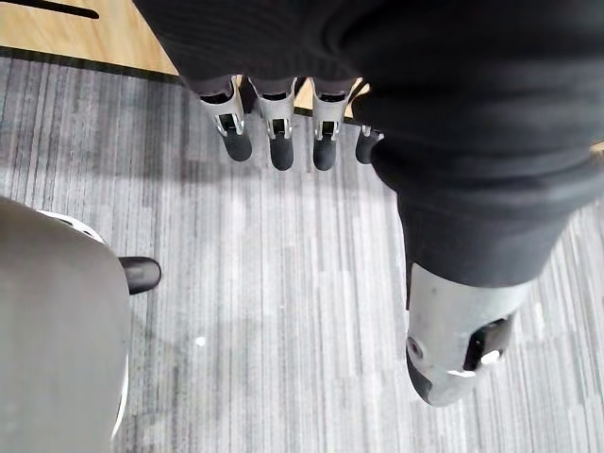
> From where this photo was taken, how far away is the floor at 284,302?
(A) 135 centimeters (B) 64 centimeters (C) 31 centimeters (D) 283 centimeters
(B)
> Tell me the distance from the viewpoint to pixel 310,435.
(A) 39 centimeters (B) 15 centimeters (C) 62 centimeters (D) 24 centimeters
(C)
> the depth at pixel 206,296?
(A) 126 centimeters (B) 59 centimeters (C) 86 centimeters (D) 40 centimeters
(B)
